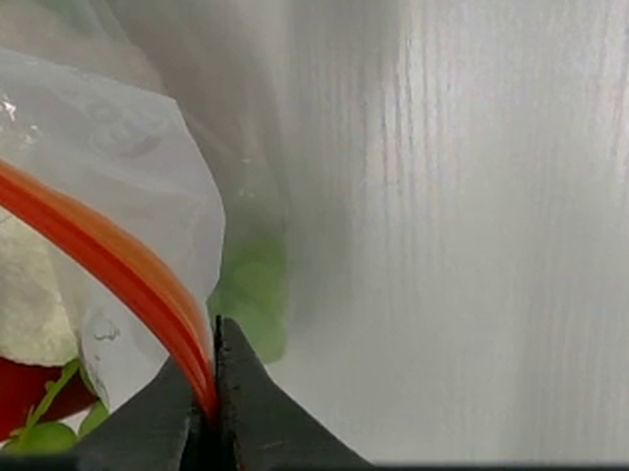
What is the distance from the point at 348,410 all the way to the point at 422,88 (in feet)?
0.466

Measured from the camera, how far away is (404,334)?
301 millimetres

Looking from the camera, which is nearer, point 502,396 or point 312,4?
point 312,4

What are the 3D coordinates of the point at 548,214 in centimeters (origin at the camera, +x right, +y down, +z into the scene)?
(7.4, -0.7, 26.3)

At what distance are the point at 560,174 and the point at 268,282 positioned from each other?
0.110 metres

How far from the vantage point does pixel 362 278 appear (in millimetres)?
291

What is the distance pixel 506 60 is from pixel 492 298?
8.6 centimetres

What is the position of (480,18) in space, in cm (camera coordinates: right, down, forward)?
(4.7, -6.3, 23.4)

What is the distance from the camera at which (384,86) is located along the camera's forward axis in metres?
0.251

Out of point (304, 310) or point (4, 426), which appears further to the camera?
point (304, 310)

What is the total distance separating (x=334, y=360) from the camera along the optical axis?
0.314 m

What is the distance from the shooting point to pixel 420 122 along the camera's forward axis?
0.255m

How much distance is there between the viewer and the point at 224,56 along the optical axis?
25.6 cm

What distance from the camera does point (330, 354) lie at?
31.3 cm

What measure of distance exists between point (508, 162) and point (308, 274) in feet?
0.273

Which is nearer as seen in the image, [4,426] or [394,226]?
[4,426]

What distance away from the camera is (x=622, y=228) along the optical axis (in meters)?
0.260
